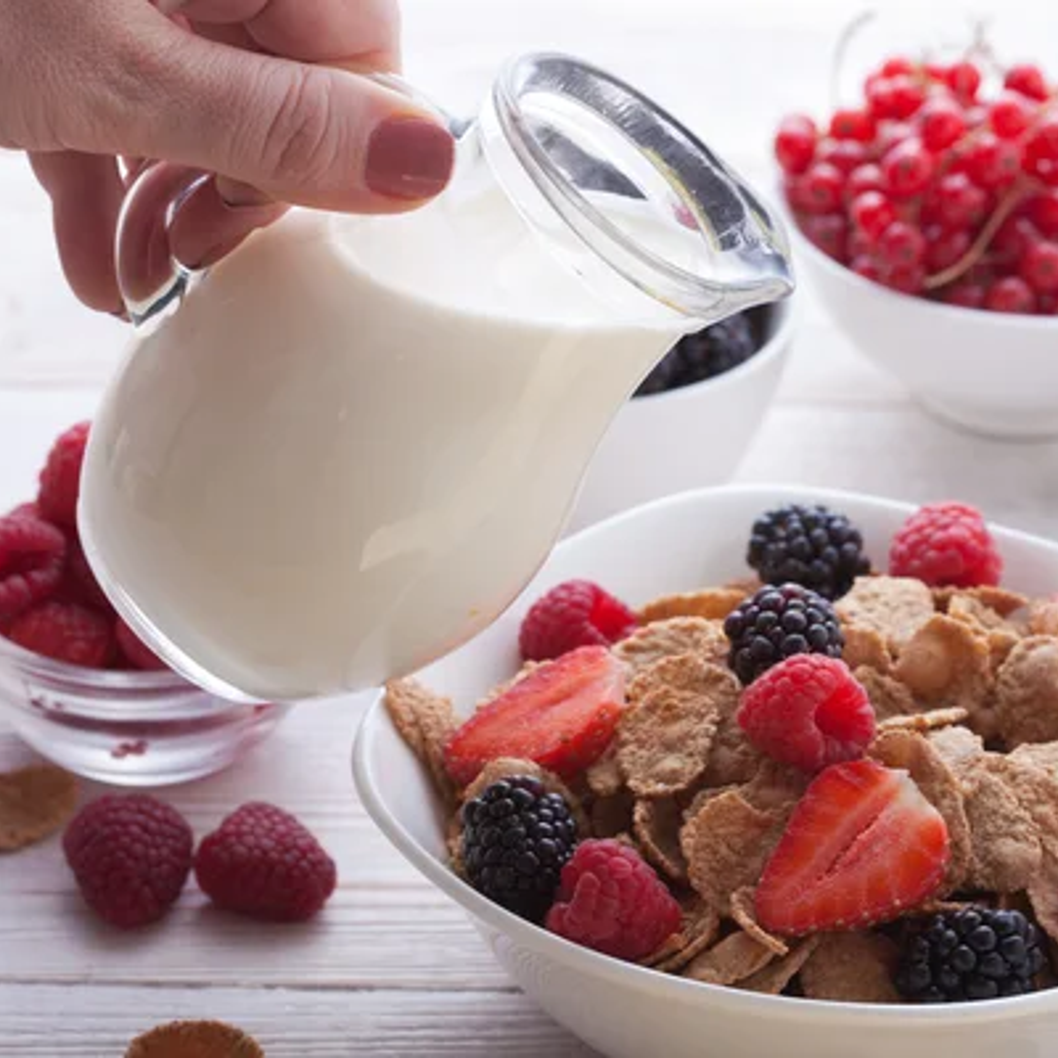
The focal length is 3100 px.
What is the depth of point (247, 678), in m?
0.464
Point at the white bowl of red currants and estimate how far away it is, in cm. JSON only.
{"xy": [1019, 239], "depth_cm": 65.4}
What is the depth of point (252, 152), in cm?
43.5
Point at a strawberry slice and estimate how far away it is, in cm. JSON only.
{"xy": [853, 853], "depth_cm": 48.2}
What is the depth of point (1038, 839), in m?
0.493
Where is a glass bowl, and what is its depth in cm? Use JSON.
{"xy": [112, 712], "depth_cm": 55.3}
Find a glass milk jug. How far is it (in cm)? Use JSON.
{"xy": [403, 390], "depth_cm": 43.9}
